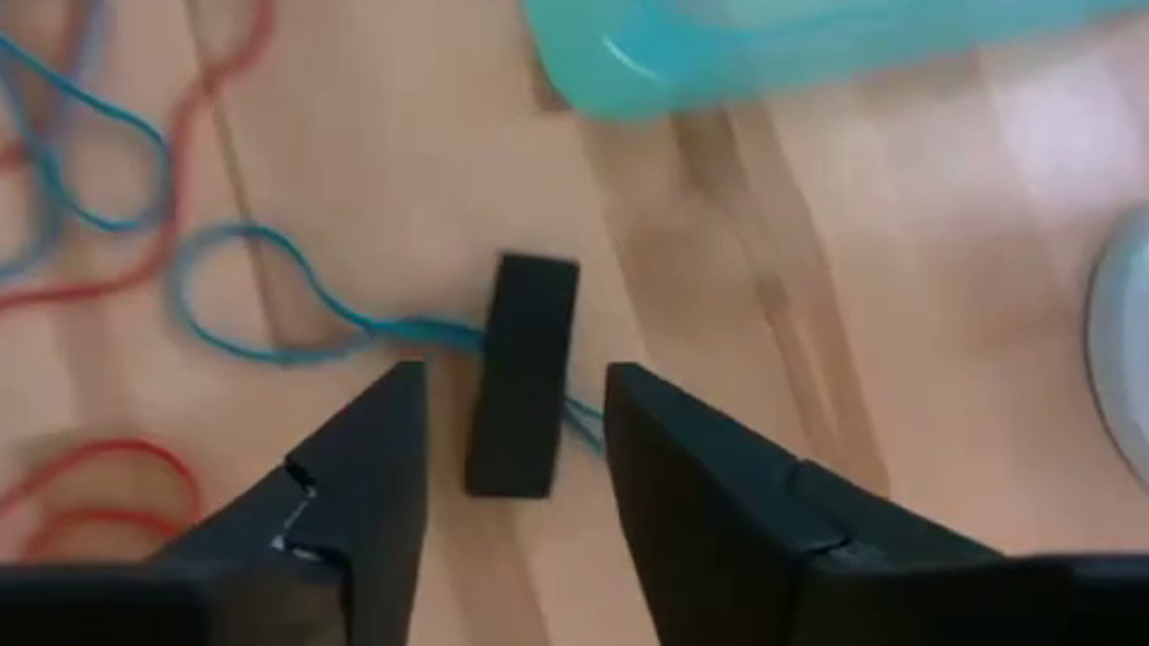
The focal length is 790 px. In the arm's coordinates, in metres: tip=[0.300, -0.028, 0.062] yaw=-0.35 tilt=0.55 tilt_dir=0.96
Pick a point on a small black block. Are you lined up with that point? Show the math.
Small black block: pixel (521, 408)
Going straight down, the gripper lands at: (452, 404)
Offset right in the image ≈ 0.015 m
Offset up in the image ≈ -0.001 m
Image right, in the arm's axes = (cos(yaw), sin(yaw)) = (cos(-0.35), sin(-0.35)) = (0.939, -0.343)
Image up, in the arm's axes = (-sin(yaw), cos(yaw)) = (0.343, 0.939)
Move = offset right × image right + offset up × image up = 0.015 × (0.939, -0.343) + (-0.001) × (0.343, 0.939) = (0.014, -0.006) m
New position = tip + move = (0.300, -0.028) + (0.014, -0.006) = (0.314, -0.034) m
Distance to move = √(0.014² + (-0.006)²) = 0.015 m
Lined up (within 0.02 m)? 0.015 < 0.02, so yes
